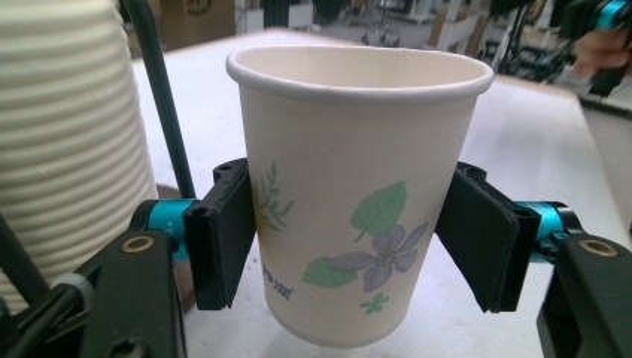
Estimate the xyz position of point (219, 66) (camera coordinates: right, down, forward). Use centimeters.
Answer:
(-12.7, -14.8, 42.4)

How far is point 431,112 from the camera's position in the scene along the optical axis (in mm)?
61

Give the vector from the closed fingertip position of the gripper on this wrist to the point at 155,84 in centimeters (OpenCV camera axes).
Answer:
(-6.7, -4.1, 0.1)

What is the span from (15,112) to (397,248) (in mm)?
102

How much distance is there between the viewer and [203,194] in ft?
0.705

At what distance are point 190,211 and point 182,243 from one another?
0.038 feet

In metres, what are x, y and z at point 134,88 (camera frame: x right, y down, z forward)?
(-0.065, -0.032, 0.115)

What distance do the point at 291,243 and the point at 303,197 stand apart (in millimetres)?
15

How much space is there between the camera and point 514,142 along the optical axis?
1.040 feet

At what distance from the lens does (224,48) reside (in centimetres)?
49.4

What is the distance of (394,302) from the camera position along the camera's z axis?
0.299 feet

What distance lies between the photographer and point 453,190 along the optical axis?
0.087 metres

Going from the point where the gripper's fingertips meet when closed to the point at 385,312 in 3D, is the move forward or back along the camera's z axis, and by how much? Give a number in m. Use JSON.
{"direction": "back", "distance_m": 0.022}

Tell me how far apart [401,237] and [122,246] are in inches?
2.41

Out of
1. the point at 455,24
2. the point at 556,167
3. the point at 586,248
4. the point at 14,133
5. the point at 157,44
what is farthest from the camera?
the point at 455,24

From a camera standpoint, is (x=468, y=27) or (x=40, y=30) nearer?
(x=40, y=30)

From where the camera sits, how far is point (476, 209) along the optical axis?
77 mm

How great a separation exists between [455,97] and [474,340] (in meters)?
0.133

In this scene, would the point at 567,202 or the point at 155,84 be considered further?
the point at 567,202

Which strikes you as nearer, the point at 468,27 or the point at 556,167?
the point at 556,167

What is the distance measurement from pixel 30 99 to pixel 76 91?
0.011 m

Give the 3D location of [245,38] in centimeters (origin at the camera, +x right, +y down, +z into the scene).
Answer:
(-12.4, -24.5, 56.1)

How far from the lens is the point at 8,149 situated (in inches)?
3.31

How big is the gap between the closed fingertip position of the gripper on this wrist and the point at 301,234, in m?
0.039

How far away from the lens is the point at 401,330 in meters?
0.149

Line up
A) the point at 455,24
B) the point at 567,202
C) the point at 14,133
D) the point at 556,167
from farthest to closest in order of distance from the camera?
the point at 455,24, the point at 556,167, the point at 567,202, the point at 14,133

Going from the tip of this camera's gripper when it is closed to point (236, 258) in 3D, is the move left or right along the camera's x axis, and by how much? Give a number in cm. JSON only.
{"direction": "left", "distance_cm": 3.0}
